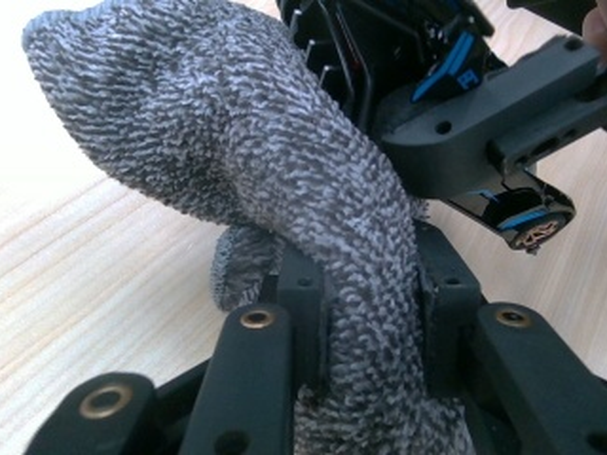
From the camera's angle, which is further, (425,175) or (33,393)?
(33,393)

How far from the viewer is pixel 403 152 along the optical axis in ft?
0.260

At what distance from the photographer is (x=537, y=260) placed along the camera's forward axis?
0.221 metres

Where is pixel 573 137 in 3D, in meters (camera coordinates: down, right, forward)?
(-0.018, 0.054, 0.079)

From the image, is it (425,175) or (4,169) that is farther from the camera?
(4,169)

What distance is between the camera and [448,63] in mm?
74

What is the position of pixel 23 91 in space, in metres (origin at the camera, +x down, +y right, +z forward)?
(-0.077, -0.159, 0.240)

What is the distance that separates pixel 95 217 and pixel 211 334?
0.271 feet

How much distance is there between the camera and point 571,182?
0.845ft

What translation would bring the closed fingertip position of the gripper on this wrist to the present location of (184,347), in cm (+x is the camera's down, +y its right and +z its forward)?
(4.3, -6.4, 6.2)

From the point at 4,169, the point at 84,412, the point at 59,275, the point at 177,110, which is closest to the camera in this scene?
the point at 84,412

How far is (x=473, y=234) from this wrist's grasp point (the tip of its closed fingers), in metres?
0.138

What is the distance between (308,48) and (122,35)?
0.038 meters

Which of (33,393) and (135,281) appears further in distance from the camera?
(135,281)

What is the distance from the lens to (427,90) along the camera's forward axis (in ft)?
0.257

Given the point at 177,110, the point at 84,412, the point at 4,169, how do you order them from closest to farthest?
the point at 84,412 → the point at 177,110 → the point at 4,169

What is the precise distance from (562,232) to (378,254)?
0.217 metres

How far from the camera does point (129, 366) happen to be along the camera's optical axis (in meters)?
0.168

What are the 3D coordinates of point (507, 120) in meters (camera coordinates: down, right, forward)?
(-0.020, 0.038, 0.075)

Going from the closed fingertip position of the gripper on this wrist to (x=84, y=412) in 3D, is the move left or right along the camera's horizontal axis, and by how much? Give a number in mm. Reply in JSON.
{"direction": "left", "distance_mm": 44}

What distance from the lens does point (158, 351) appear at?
17.2cm

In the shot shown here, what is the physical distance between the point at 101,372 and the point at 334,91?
14.5cm

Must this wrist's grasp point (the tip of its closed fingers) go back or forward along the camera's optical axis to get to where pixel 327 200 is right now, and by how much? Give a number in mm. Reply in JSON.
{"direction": "back", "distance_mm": 41}

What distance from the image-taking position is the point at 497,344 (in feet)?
0.183

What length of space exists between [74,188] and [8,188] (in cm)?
2.9

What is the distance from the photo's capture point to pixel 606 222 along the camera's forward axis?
24.3 centimetres
